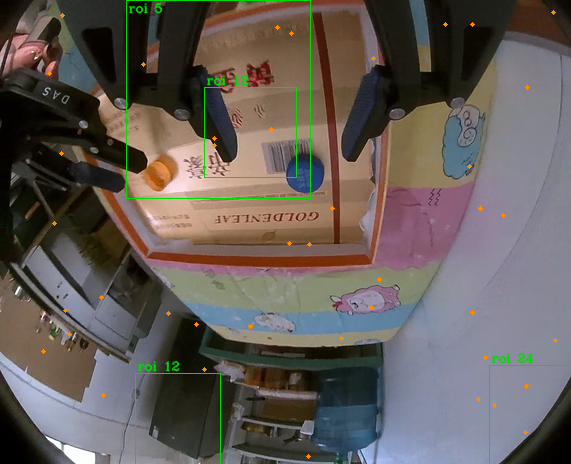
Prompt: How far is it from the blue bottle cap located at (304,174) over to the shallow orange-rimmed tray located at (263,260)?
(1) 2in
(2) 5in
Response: (2) 5in

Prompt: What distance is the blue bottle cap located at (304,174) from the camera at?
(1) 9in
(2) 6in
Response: (2) 6in

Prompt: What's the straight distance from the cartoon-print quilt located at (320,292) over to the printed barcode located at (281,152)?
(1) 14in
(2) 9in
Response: (2) 9in

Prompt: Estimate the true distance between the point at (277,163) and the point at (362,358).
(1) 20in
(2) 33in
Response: (2) 33in

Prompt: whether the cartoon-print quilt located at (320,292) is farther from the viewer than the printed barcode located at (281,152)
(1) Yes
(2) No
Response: (1) Yes

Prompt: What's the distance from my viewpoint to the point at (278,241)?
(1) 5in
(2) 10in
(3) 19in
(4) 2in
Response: (2) 10in

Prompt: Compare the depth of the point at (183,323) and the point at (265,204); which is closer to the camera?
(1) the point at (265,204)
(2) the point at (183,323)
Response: (1) the point at (265,204)

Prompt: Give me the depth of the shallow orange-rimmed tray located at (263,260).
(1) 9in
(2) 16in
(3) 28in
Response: (1) 9in

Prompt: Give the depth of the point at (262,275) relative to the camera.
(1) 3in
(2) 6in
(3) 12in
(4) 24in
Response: (3) 12in

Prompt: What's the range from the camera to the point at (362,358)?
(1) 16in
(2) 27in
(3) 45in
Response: (2) 27in

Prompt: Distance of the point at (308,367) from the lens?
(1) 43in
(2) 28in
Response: (2) 28in

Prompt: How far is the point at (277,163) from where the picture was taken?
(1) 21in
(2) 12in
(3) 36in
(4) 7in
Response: (4) 7in

